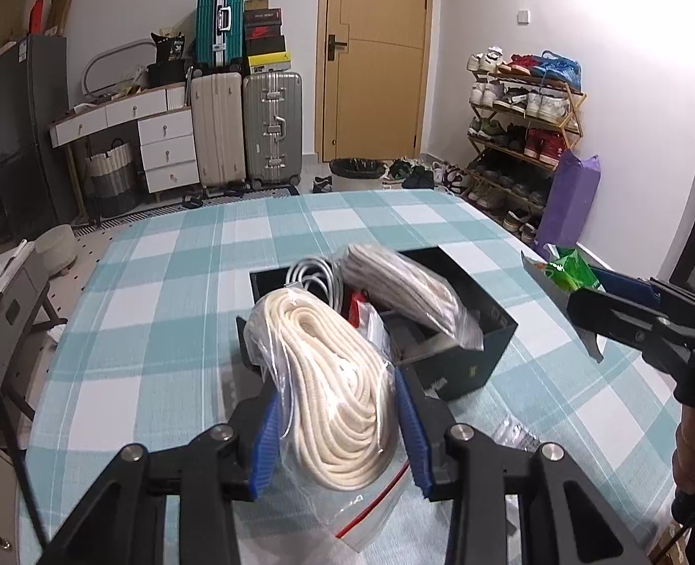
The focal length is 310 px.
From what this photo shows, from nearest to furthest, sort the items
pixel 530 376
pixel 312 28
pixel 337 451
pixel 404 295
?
pixel 337 451 < pixel 404 295 < pixel 530 376 < pixel 312 28

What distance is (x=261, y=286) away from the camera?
0.24m

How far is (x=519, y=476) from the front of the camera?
62 millimetres

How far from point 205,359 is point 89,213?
2149mm

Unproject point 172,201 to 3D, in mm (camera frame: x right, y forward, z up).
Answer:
(-1094, 1691, 515)

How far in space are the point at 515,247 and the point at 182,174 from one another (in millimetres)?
1837

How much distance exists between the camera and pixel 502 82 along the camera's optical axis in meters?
1.32

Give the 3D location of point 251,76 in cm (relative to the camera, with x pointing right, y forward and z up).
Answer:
(-54.1, 144.4, 118.4)

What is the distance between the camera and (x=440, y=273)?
0.932 ft

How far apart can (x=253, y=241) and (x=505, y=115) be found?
70.14 inches

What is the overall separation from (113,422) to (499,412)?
324 millimetres

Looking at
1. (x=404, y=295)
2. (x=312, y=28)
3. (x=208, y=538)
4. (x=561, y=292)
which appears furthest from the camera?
(x=312, y=28)

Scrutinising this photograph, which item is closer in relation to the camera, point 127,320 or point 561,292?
point 561,292

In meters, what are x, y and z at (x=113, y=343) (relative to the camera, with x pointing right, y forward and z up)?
(-0.242, 0.251, -0.062)

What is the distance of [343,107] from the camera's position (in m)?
2.14

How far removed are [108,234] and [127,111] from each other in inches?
28.57

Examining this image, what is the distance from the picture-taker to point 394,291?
8.16 inches

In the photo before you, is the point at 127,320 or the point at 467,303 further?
the point at 127,320

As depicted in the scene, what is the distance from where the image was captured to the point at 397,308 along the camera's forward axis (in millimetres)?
212

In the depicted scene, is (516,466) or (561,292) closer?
(516,466)

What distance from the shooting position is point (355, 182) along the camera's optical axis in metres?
1.25

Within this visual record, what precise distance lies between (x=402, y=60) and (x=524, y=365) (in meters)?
2.56

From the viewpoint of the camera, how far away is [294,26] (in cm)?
162.6
